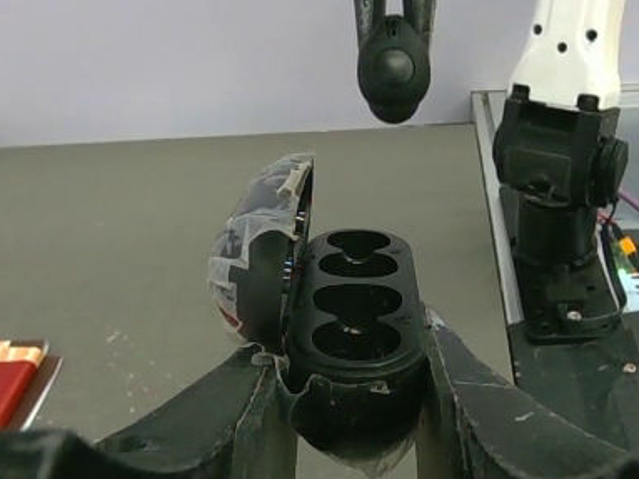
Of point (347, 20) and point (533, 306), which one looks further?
point (347, 20)

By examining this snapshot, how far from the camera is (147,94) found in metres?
0.83

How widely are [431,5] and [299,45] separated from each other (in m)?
0.64

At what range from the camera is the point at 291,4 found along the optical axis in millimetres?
735

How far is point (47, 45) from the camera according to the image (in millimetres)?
807

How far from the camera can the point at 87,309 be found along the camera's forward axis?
1.850 ft

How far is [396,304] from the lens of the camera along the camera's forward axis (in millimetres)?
130

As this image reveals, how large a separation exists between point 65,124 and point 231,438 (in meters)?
0.88

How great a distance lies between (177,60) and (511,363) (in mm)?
547

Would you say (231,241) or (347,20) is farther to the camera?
(347,20)

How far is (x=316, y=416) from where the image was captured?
0.11 m

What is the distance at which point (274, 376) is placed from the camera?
0.10 m

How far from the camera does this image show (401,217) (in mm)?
614

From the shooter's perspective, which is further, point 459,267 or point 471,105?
point 471,105

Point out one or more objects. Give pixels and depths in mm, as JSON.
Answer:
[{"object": "open black charging case", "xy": [354, 314], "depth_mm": 130}]

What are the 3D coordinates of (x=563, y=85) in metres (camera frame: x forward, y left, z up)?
(0.425, -0.162, 0.102)

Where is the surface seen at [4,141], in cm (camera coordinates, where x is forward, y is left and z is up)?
(90.4, 42.8, 13.4)

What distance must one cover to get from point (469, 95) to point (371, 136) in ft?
0.48
